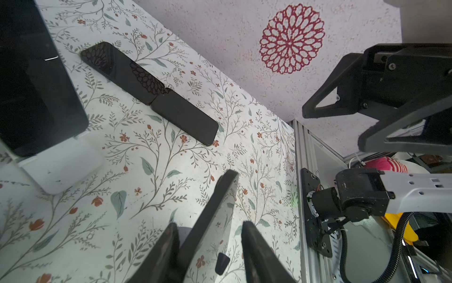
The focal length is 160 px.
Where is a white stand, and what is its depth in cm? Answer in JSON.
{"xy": [65, 163], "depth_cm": 20.7}
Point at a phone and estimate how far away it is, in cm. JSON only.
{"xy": [168, 104], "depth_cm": 33.5}
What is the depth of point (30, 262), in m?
0.16
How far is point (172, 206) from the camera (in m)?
0.25
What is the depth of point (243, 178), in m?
0.35
